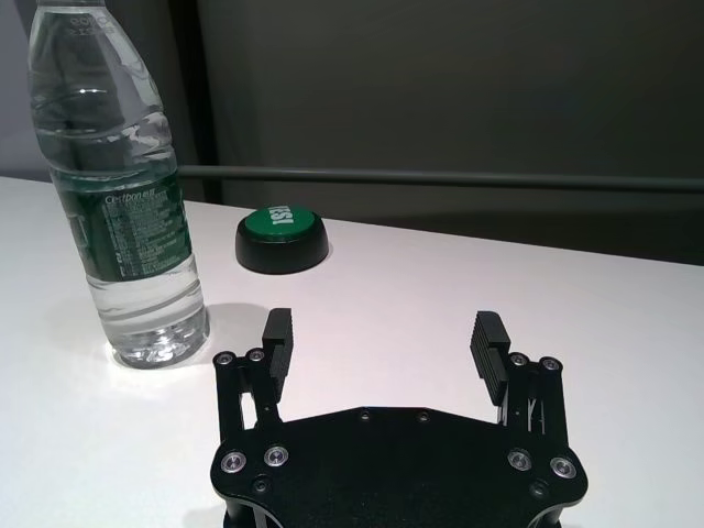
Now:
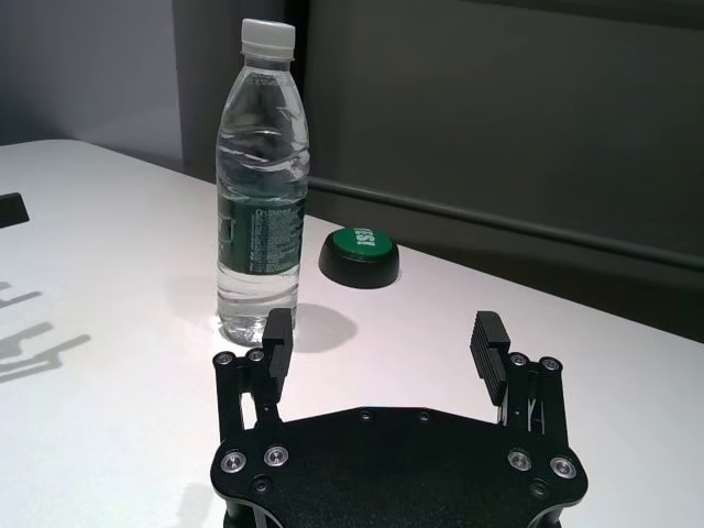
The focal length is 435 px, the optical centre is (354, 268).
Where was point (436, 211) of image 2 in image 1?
[369, 179]
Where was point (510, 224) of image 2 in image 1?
[448, 179]
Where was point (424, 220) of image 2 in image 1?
[362, 193]
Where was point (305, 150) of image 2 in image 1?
[155, 112]
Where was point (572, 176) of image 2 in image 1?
[502, 119]
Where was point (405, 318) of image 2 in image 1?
[341, 297]
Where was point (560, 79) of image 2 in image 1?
[471, 19]
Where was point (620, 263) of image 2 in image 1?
[565, 199]
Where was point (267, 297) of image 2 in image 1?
[159, 304]
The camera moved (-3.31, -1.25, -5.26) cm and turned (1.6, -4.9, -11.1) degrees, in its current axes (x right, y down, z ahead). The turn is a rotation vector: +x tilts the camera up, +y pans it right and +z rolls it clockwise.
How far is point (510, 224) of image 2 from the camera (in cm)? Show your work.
Same point in image 1: (448, 179)
Lens distortion: small
With the camera's turn undone = (448, 179) rotated by (-1.6, 4.9, 11.1) degrees = (502, 213)
Parallax in y = 213 - 224 = -11 px
Pixels from centre = 213 - 268 = -55 px
Depth = (focal length × move down - pixels from centre × move ahead) / parallax = (435 × (-1.25) - (-55) × (-5.26)) / (-11) = (-543.75 - 289.3) / (-11) = -833.05 / (-11) = 75.7 cm
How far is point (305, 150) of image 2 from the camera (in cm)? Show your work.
Same point in image 1: (155, 112)
Lens distortion: small
With the camera's turn undone = (155, 112) rotated by (-1.6, 4.9, 11.1) degrees = (231, 100)
Parallax in x = 231 - 305 = -74 px
Pixels from centre = 231 - 354 = -123 px
Depth = (focal length × move right - pixels from centre × move ahead) / parallax = (435 × (-3.31) - (-123) × (-5.26)) / (-74) = (-1439.85 - 646.98) / (-74) = -2086.83 / (-74) = 28.2 cm
